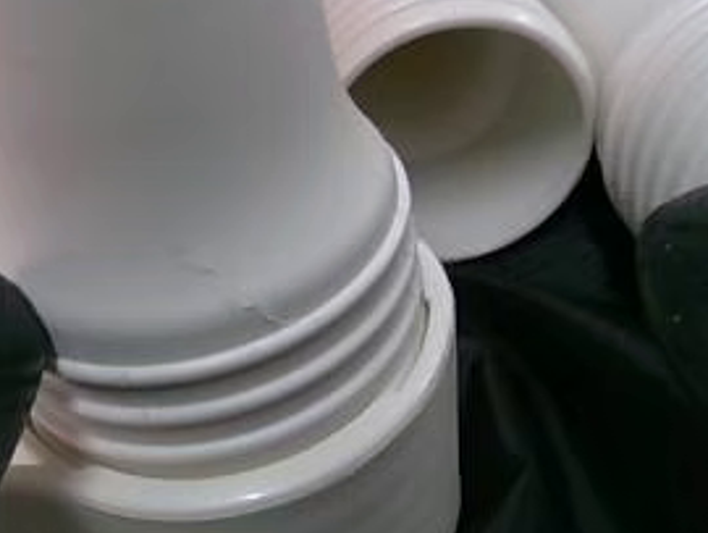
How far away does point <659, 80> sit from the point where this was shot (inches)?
Its depth is about 5.9 inches.
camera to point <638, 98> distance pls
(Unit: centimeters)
Estimated at 15.3 centimeters.
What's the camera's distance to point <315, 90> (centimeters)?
9.5 centimeters.
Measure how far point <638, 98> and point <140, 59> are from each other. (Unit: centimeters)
About 9.1 centimeters, straight-line.
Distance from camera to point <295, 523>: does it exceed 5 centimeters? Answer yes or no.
yes
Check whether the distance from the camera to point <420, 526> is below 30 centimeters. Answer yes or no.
yes
